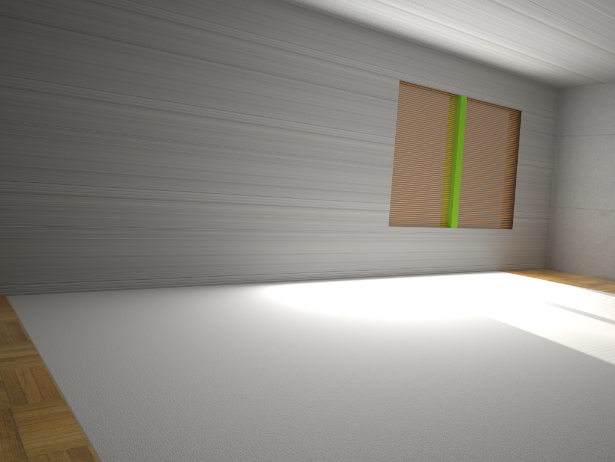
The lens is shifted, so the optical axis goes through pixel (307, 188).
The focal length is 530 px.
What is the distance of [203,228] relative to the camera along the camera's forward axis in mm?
5468

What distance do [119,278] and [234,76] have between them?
233 cm

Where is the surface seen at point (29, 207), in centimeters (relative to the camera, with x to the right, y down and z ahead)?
(-237, 16, 452)

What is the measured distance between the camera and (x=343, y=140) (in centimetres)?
649

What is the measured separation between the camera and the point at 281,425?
8.05 ft

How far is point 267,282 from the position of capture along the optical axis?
5.95m

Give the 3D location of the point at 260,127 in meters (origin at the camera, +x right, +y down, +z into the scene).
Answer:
(-0.51, -0.67, 5.80)

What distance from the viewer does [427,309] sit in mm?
5192

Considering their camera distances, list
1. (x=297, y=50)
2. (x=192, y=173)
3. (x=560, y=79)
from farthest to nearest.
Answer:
(x=560, y=79) > (x=297, y=50) > (x=192, y=173)

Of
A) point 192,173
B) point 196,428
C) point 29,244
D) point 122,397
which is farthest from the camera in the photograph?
point 192,173

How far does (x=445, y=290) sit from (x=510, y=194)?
11.1ft

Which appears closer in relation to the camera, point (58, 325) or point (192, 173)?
point (58, 325)

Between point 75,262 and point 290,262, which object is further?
point 290,262

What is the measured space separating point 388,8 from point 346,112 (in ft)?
4.23

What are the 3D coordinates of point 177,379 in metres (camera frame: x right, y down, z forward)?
(-0.71, 1.05, 2.91)

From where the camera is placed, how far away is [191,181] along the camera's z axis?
536cm

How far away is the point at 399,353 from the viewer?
370 centimetres

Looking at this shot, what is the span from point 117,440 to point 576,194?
860cm

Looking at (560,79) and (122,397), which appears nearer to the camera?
(122,397)

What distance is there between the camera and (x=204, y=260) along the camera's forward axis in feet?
18.0

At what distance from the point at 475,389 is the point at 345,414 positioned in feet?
3.06

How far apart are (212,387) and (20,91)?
310 cm

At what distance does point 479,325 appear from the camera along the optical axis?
4688 millimetres
